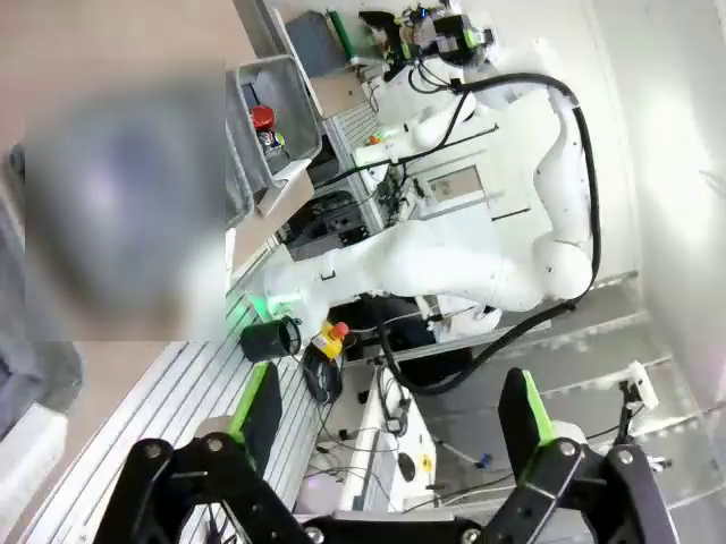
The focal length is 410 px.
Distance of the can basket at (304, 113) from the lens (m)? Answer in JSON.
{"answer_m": 0.849}

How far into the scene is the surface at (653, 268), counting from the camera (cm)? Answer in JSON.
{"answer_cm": 285.9}

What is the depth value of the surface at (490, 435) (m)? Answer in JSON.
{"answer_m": 2.796}

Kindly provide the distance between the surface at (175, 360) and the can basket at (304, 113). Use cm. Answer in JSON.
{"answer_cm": 57.5}

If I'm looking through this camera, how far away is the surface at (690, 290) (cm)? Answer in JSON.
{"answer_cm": 229.9}

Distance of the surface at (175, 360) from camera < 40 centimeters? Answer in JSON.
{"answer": false}

